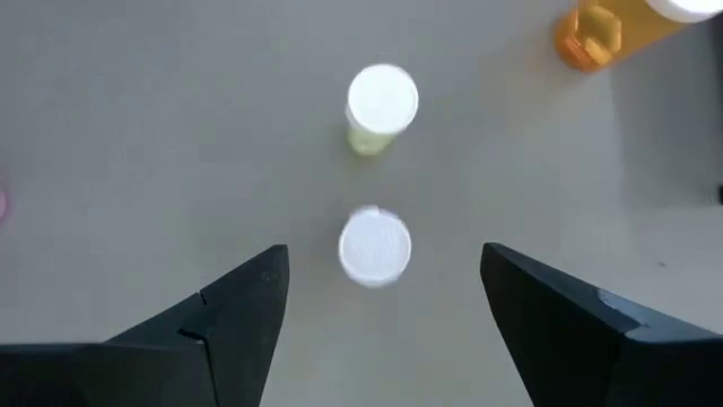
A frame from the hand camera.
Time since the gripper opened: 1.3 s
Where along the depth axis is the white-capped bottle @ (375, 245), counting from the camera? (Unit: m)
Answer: 0.121
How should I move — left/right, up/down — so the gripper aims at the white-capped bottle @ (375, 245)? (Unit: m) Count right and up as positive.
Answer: [-0.008, +0.001]
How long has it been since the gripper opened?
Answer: 1.3 s
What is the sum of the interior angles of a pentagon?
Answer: The interior angles of a pentagon add up to 540 degrees.
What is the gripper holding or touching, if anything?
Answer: The gripper isn't holding or touching anything.
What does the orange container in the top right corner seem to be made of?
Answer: Translucent plastic
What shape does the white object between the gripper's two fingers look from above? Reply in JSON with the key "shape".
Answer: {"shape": "circle"}
